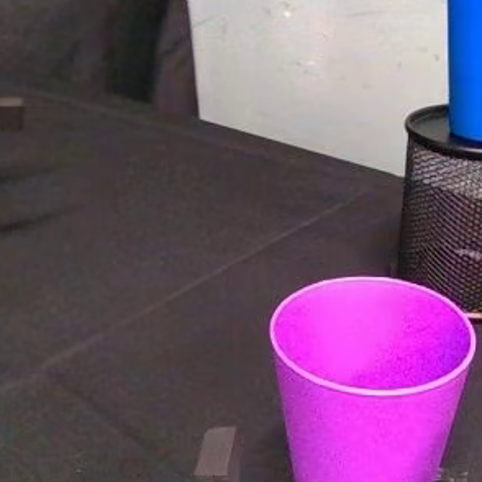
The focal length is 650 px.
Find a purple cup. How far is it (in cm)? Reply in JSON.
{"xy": [372, 353], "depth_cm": 23.7}
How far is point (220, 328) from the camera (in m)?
0.341
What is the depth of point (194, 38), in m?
1.071
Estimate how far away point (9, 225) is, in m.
0.447
